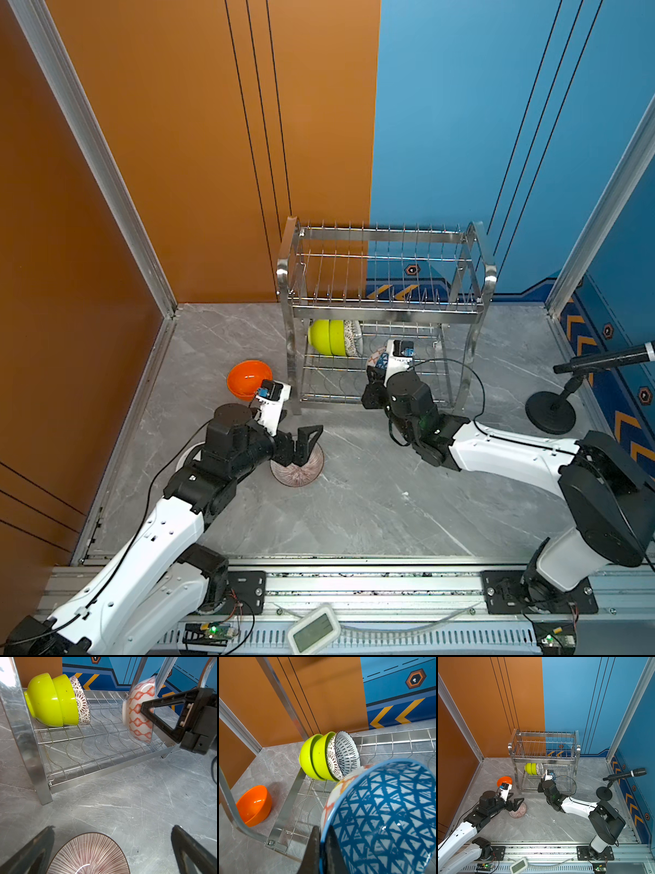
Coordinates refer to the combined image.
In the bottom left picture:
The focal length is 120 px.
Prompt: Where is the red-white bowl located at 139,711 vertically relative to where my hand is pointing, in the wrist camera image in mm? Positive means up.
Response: +68

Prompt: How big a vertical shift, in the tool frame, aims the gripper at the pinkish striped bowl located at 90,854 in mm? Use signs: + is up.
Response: -128

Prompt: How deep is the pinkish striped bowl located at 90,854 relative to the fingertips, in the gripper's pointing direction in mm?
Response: 53

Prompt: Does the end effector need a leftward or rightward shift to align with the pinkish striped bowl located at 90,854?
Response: left

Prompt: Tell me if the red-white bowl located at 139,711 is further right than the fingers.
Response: yep

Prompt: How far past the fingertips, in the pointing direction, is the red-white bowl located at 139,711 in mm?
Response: 164

